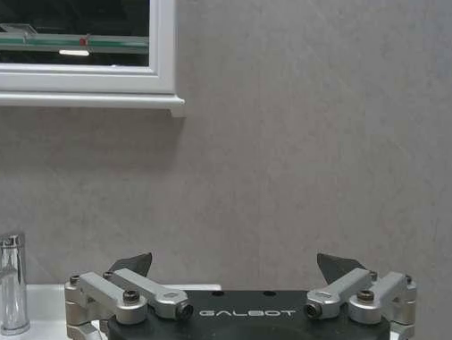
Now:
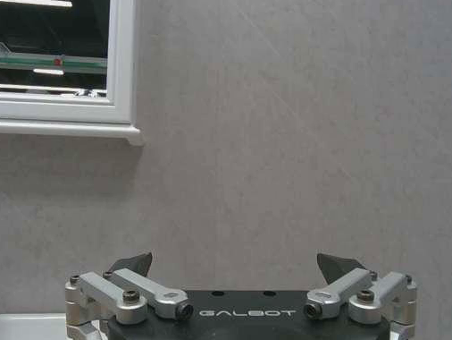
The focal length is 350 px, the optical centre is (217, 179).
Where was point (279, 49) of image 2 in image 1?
[324, 12]
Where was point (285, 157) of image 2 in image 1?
[331, 127]
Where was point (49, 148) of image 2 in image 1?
[92, 122]
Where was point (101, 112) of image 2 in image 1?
[144, 82]
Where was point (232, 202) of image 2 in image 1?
[276, 174]
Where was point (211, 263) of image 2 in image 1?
[255, 236]
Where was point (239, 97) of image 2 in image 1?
[283, 64]
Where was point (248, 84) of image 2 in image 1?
[292, 50]
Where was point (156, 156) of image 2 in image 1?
[198, 127]
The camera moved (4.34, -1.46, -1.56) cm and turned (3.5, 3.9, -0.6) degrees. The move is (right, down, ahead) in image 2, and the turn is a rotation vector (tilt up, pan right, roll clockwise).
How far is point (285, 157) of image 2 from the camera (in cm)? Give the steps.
In image 1: (331, 127)
Lens distortion: small
With the camera's turn undone = (331, 127) rotated by (-3.5, -3.9, 0.6) degrees = (305, 151)
Disparity in x = 305 - 285 = 20 px
Pixels from centre = 305 - 217 = 88 px
Depth = (focal length · move right - pixels from centre · move ahead) / disparity = (350 · 4.34 - 88 · (-1.56)) / 20 = (1519 - (-137.28)) / 20 = 1656.28 / 20 = 82.8 cm
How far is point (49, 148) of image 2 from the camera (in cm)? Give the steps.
In image 1: (92, 122)
Lens distortion: small
With the camera's turn undone = (92, 122) rotated by (-3.5, -3.9, 0.6) degrees = (66, 141)
Disparity in x = 66 - 49 = 17 px
Pixels from centre = 66 - 217 = -151 px
Depth = (focal length · move right - pixels from centre · move ahead) / disparity = (350 · 4.34 - (-151) · (-1.56)) / 17 = (1519 - 235.56) / 17 = 1283.44 / 17 = 75.5 cm
